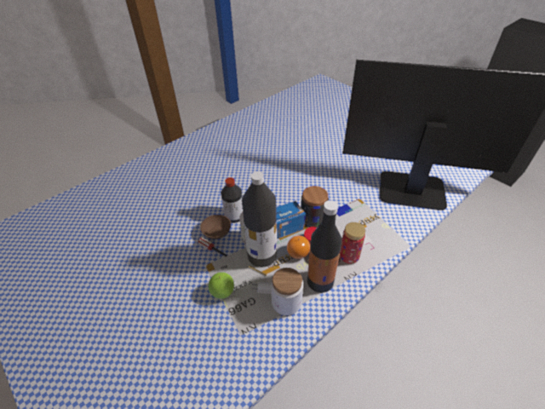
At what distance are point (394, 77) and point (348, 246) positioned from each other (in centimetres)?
48.8

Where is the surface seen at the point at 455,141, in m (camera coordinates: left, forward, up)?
(-0.559, 1.097, 0.192)

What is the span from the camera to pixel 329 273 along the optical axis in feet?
3.019

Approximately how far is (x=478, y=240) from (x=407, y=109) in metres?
1.399

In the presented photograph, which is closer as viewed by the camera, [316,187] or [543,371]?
[316,187]

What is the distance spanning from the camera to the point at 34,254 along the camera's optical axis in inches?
43.04

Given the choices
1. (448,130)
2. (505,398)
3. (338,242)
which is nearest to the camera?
(338,242)

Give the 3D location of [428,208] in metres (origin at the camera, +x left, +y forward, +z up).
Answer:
(-0.521, 1.196, -0.013)

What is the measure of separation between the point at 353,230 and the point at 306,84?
1109 mm

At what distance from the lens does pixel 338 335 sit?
1703mm

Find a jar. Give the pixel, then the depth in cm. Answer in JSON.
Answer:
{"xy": [313, 204], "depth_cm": 108.2}

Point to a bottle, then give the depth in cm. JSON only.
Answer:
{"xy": [324, 251], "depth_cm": 85.4}

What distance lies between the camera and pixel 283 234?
44.00 inches

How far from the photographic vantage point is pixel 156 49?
87.82 inches

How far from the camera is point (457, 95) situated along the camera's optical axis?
1.000m

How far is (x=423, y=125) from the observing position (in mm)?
1083

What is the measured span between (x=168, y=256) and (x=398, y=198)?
0.778 metres

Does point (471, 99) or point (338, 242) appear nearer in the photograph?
point (338, 242)

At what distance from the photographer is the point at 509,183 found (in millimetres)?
2407
